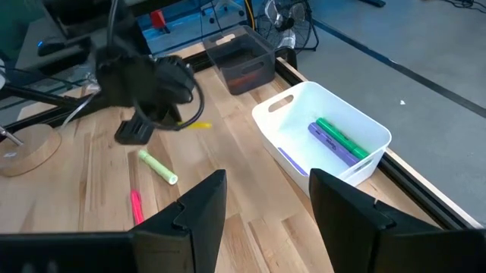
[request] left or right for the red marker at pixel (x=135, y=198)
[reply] Left.
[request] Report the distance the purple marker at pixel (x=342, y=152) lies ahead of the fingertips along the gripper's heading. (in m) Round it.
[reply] 0.28 m.
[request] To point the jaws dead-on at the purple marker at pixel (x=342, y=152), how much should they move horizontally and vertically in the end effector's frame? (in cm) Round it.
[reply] Right: 15 cm / down: 12 cm.
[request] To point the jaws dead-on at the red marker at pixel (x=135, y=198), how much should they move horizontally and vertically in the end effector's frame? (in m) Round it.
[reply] Left: 0.21 m / down: 0.21 m.
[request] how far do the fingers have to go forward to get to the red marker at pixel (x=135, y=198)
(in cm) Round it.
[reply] 28 cm.
